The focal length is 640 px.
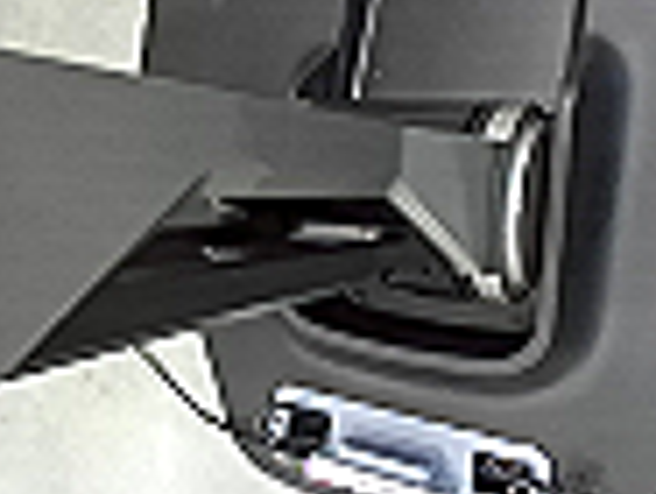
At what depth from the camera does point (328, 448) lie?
49.2 cm

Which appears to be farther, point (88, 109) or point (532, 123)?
point (532, 123)

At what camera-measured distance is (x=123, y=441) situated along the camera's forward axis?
3.521ft

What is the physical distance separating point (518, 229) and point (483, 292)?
4.0 cm

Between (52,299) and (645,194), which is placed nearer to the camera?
(52,299)

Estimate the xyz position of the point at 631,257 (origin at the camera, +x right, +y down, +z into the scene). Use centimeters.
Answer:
(18.1, 0.7, 36.0)

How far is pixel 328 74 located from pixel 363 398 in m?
0.255

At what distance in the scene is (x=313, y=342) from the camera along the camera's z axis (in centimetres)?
50.9

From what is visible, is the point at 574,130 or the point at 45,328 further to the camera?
the point at 574,130

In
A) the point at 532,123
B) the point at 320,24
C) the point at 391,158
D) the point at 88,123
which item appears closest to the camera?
the point at 88,123

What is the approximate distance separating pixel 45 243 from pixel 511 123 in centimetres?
26.5

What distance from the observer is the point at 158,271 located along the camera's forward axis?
0.222 metres

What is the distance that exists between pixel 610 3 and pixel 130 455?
38.01 inches

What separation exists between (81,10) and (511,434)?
0.993 meters

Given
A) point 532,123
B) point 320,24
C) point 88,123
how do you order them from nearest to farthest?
point 88,123 < point 532,123 < point 320,24

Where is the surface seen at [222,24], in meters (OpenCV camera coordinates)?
(-0.091, -0.197, 0.580)

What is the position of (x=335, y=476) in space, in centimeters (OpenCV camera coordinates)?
(0.7, 16.5, 46.8)

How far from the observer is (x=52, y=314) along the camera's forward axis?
0.164m

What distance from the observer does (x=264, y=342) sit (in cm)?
53.9

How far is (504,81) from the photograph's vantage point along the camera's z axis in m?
0.448

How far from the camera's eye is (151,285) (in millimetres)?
206

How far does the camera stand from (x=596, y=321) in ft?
1.215

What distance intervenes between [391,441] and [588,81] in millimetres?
282
